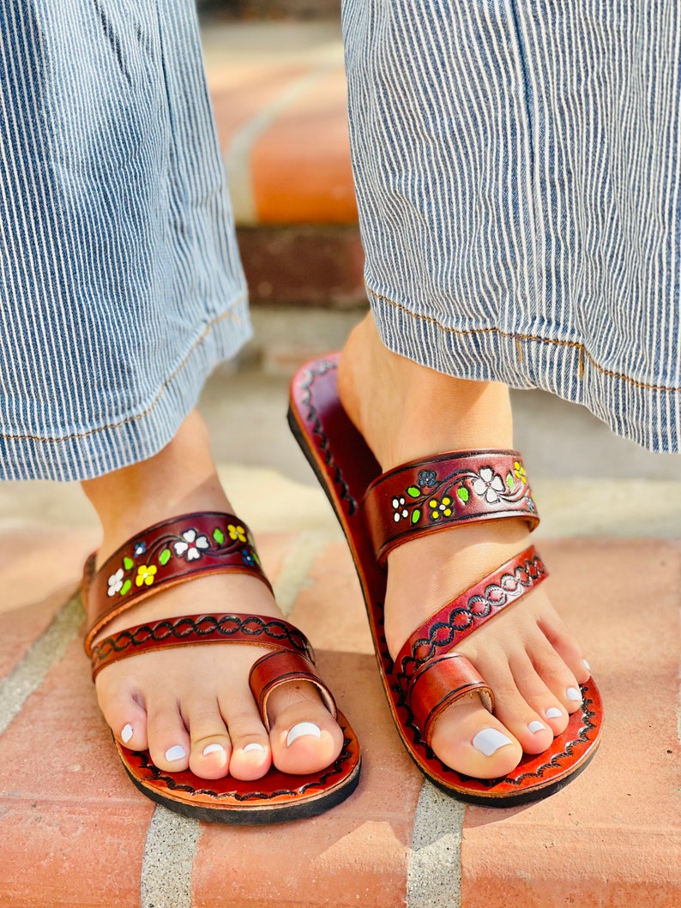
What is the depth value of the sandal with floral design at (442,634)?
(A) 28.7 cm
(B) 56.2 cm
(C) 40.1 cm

B

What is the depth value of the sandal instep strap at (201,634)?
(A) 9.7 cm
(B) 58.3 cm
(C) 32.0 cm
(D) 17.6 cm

B

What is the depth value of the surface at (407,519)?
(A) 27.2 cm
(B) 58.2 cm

B

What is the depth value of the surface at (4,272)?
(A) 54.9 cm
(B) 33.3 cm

A

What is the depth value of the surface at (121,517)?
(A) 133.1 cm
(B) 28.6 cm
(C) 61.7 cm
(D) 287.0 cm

C

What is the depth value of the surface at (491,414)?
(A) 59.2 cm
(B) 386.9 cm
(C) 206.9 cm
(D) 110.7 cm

A

